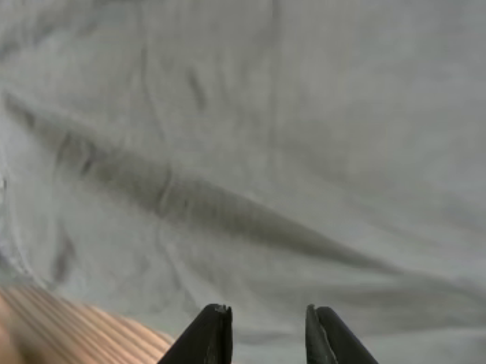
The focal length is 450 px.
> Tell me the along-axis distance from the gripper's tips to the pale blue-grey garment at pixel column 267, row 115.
13.8 centimeters
